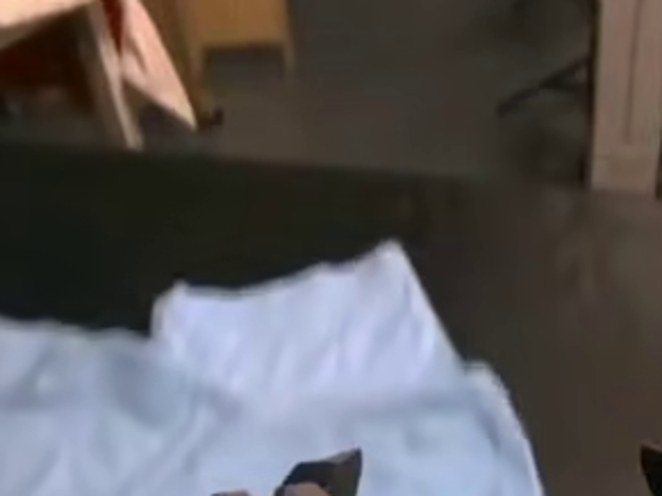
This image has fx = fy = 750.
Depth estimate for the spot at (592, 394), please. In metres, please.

Approximately 0.375 m.

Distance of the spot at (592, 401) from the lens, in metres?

Approximately 0.371 m.

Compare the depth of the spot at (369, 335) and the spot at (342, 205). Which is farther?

The spot at (342, 205).

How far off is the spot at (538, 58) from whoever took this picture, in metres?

Approximately 2.771 m.

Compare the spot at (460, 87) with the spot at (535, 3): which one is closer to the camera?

The spot at (460, 87).

